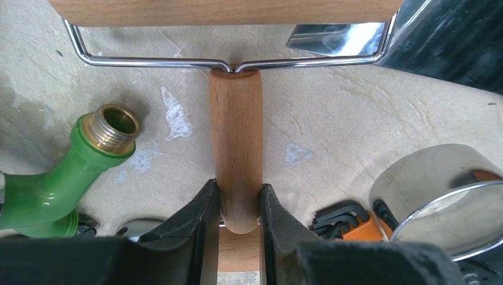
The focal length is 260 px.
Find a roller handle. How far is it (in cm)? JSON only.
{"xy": [236, 111], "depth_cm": 10.0}
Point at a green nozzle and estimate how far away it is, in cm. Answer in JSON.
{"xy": [43, 195], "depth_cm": 12.1}
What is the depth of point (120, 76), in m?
0.12
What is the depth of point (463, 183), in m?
0.13
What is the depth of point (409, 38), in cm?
11.2
